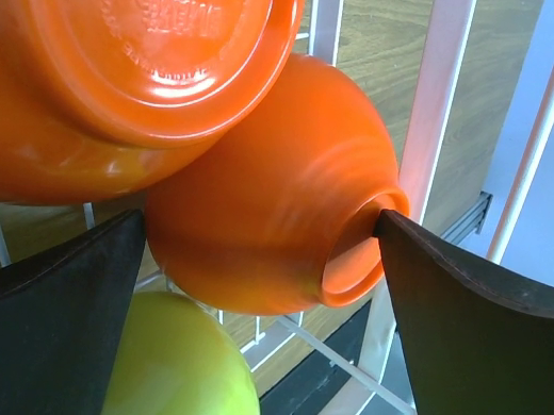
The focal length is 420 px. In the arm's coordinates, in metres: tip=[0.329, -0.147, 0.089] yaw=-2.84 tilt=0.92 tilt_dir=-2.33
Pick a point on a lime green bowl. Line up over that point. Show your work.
Lime green bowl: at (173, 362)
Spot straight below the gripper: (259, 217)
Error right in the picture ≈ -0.043 m
Error up in the picture ≈ -0.035 m
Picture right, in the arm's axes = (cos(yaw), sin(yaw)) = (cos(-2.84), sin(-2.84)) = (-0.955, -0.297)
Picture up, in the arm's axes = (-sin(yaw), cos(yaw)) = (0.297, -0.955)
Move = error right × picture right + error up × picture up = -0.043 × (-0.955, -0.297) + (-0.035) × (0.297, -0.955) = (0.031, 0.046) m
Goal = tip + move = (0.329, -0.147) + (0.031, 0.046) = (0.360, -0.101) m
Distance to move = √(0.031² + 0.046²) = 0.055 m
Lined up before the move (within 0.02 m)? 0.055 ≥ 0.02, so no
